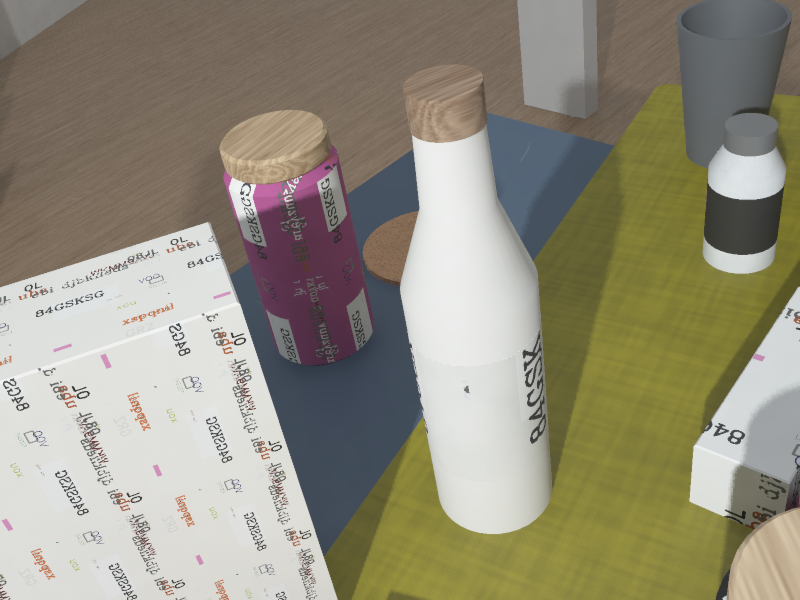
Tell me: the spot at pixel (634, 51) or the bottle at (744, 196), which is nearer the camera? the bottle at (744, 196)
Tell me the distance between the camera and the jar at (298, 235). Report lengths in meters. 0.507 m
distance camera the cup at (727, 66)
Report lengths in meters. 0.621 m
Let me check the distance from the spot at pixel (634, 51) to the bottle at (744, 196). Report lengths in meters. 2.156 m
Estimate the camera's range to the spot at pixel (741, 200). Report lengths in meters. 0.550 m
